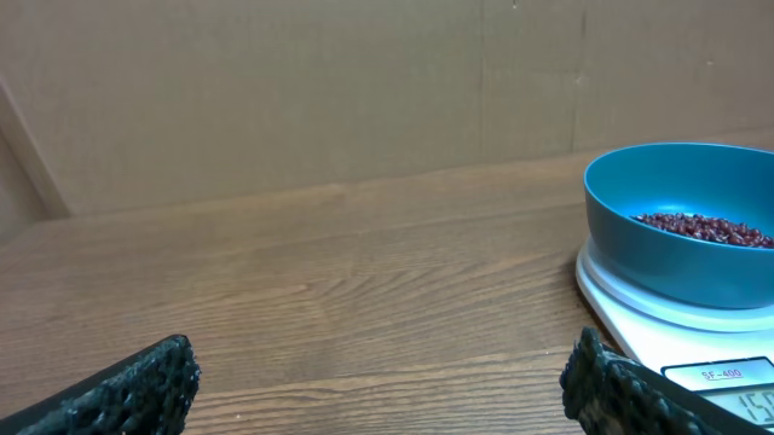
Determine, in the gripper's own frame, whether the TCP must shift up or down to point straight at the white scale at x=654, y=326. Down
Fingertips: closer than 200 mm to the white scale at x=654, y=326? No
